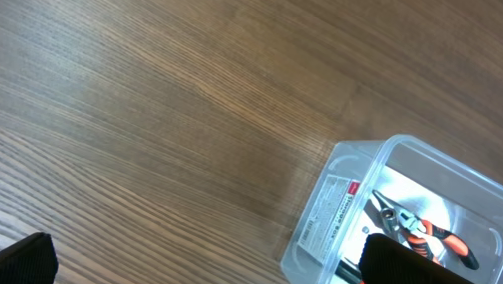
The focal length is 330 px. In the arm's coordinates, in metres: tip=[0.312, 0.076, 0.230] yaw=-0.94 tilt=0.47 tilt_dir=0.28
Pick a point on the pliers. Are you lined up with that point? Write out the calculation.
Pliers: pixel (417, 226)
Going straight down, the gripper lands at: (170, 162)
Error right in the image ≈ 0.299 m
Error up in the image ≈ -0.082 m
Image right, in the arm's axes = (cos(yaw), sin(yaw)) = (cos(-0.94), sin(-0.94)) = (0.590, -0.808)
Image up, in the arm's axes = (-sin(yaw), cos(yaw)) = (0.808, 0.590)
Move = error right · image right + error up · image up = 0.299 · (0.590, -0.808) + (-0.082) · (0.808, 0.590) = (0.110, -0.290) m
New position = tip + move = (0.312, 0.076) + (0.110, -0.290) = (0.422, -0.214) m
Distance to move = √(0.110² + (-0.290)²) = 0.310 m
Lined up (within 0.02 m)? 0.310 ≥ 0.02, so no
